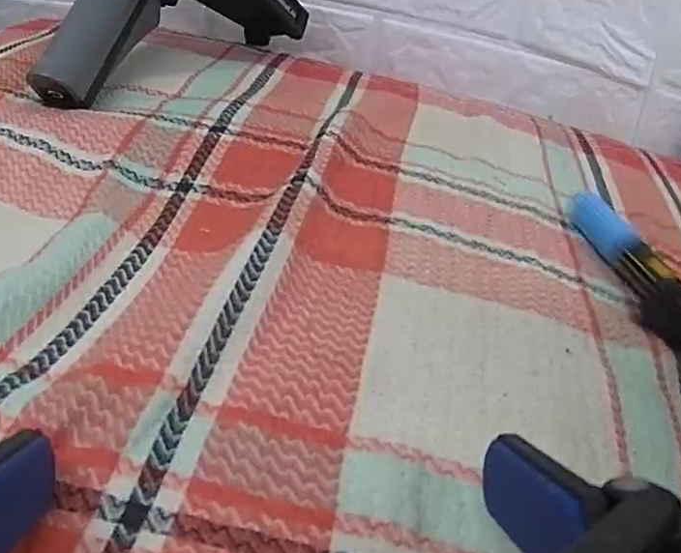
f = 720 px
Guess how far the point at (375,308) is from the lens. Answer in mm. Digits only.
222
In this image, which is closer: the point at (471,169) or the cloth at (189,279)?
cloth at (189,279)
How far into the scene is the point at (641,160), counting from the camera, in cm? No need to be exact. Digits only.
43
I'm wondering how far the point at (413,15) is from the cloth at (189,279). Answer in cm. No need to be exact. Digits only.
32
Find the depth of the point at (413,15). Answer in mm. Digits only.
469
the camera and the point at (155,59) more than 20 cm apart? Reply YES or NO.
YES
